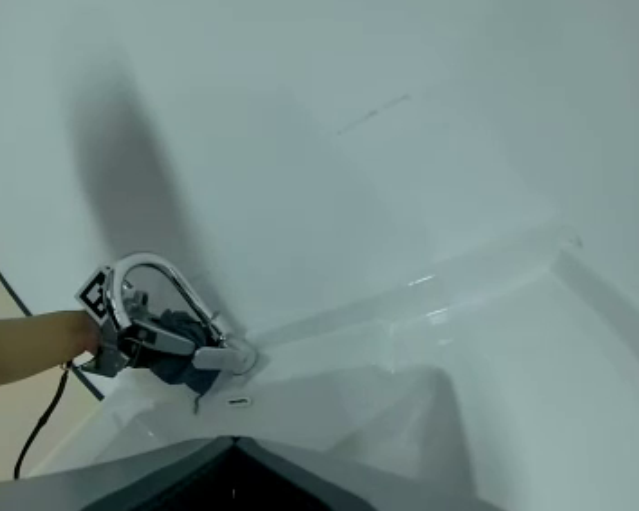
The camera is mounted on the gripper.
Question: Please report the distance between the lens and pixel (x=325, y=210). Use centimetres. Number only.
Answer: 37.0

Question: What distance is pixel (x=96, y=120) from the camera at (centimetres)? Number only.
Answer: 35.9

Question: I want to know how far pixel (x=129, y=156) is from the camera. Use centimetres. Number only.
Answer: 37.6

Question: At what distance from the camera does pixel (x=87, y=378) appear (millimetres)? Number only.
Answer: 673

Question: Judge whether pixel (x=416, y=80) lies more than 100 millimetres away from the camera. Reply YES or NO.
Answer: YES

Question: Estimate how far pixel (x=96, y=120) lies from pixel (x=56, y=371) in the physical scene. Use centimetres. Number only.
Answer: 87.1

